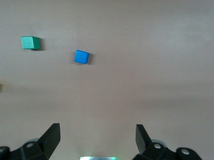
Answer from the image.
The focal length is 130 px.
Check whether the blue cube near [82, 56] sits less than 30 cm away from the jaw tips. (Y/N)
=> N
